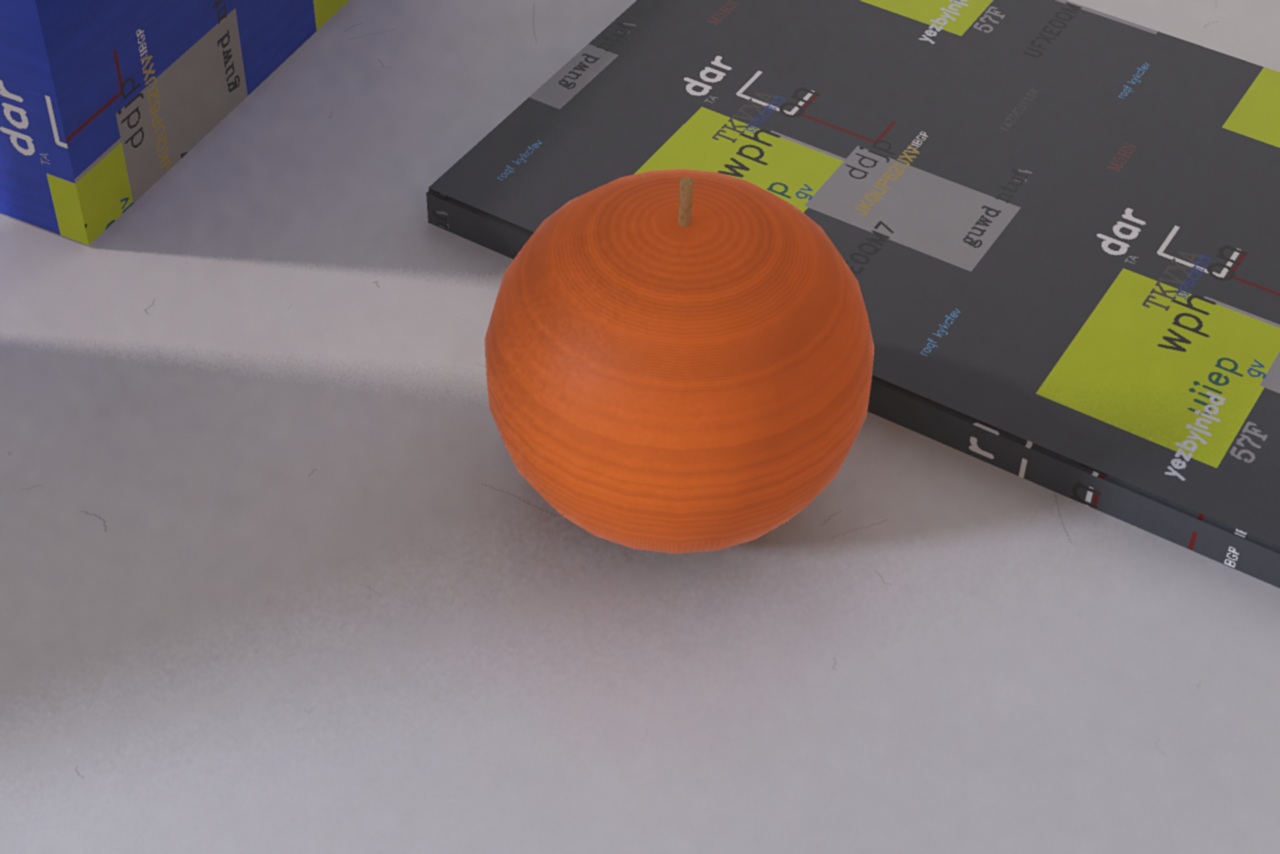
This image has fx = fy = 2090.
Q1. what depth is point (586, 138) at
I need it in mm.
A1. 524 millimetres, roughly.

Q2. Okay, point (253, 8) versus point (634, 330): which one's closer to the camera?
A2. Point (634, 330).

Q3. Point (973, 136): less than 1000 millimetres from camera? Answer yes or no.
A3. Yes.

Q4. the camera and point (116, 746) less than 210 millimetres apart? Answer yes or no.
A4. No.

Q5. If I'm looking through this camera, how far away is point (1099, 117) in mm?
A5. Estimated at 534 millimetres.

